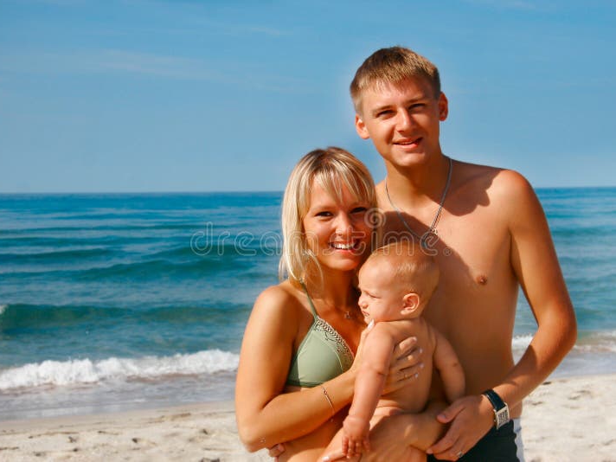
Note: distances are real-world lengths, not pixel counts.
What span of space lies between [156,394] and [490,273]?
20.9ft

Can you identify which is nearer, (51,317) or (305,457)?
(305,457)

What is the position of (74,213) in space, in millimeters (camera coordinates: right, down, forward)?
(-10968, -835, 33892)

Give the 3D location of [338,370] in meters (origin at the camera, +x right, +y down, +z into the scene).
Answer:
(0.12, 0.57, 2.89)

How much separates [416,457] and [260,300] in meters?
0.86

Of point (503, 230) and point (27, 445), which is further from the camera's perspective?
point (27, 445)

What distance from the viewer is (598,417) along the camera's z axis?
703 centimetres

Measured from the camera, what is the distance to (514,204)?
3.09 meters

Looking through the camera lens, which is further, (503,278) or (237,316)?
(237,316)

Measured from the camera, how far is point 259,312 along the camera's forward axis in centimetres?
283

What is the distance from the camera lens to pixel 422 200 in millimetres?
3319

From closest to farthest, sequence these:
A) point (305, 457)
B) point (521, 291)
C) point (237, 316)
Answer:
point (305, 457), point (237, 316), point (521, 291)

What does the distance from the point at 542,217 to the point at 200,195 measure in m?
63.7

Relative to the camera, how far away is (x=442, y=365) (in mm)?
2971

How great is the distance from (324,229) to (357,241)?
0.52ft

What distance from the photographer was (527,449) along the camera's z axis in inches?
247

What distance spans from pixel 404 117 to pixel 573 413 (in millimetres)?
5228

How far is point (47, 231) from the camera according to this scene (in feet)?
86.8

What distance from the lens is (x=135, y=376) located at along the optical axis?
9.76m

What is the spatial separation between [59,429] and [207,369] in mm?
3203

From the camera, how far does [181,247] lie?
22827 millimetres

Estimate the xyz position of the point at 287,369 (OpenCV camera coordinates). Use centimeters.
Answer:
(-8, 56, 287)

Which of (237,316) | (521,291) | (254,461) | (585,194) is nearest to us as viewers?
(254,461)
